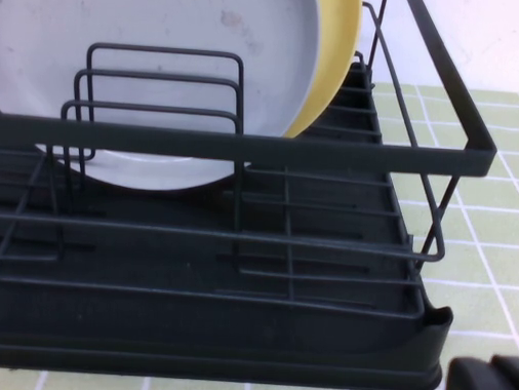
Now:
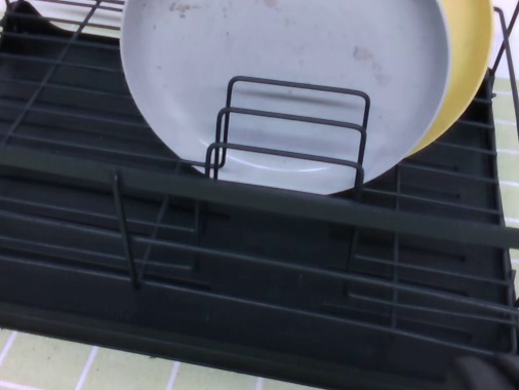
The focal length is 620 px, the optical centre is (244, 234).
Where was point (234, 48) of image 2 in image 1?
[92, 20]
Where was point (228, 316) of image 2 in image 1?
[105, 313]
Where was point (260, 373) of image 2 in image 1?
[146, 372]
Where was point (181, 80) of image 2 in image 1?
[36, 61]
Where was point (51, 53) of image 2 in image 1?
out of view
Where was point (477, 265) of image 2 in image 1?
[375, 241]
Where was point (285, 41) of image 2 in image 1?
[147, 9]
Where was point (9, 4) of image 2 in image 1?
out of view
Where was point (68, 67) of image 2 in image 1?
out of view
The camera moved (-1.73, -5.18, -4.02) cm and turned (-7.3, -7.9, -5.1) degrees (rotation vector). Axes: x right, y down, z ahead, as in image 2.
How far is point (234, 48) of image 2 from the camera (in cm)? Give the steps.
Same point in image 1: (92, 20)
Lens distortion: small
With the camera's turn undone = (92, 20) rotated by (7.3, 7.9, 5.1) degrees = (198, -76)
Shift in y = -76 - 48 = -124 px
Pixels from centre = -76 - 234 = -310 px
Depth = (focal length × move down - pixels from centre × move ahead) / shift = (620 × (-5.18) - (-310) × (-4.02)) / (-124) = (-3211.6 - 1246.2) / (-124) = -4457.8 / (-124) = 36.0 cm
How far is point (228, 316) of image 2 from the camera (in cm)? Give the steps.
Same point in image 1: (105, 313)
Lens distortion: small
With the camera's turn undone = (105, 313) rotated by (7.3, 7.9, 5.1) degrees = (190, 224)
Shift in y = 224 - 316 = -92 px
Pixels from centre = 224 - 234 = -10 px
Depth = (focal length × move down - pixels from centre × move ahead) / shift = (620 × (-5.18) - (-10) × (-4.02)) / (-92) = (-3211.6 - 40.2) / (-92) = -3251.8 / (-92) = 35.3 cm
